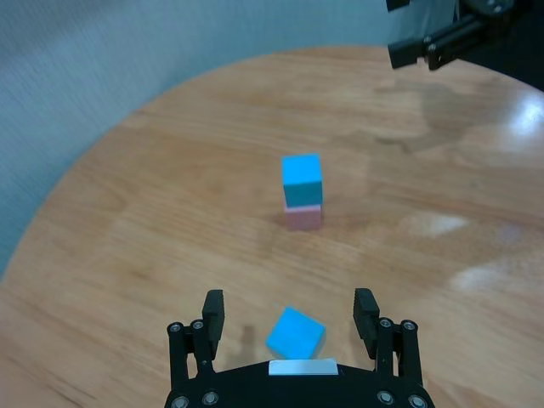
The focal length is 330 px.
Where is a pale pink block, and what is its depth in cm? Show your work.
Location: (301, 218)
Endpoints: (286, 218), (321, 217)
Size in pixels = √((321 - 286)² + (218 - 217)²) = 35 px
Physical size ≈ 3.0 cm
Distance = focal length · physical size / size in pixels = 330 · 3.0 / 35 = 28.3 cm
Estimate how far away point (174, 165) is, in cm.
37.6
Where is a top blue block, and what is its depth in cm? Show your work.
Location: (299, 169)
Endpoints: (282, 171), (319, 167)
Size in pixels = √((319 - 282)² + (171 - 167)²) = 37 px
Physical size ≈ 2.9 cm
Distance = focal length · physical size / size in pixels = 330 · 2.9 / 37 = 25.9 cm
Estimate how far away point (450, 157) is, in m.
0.321
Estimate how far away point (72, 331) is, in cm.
27.6
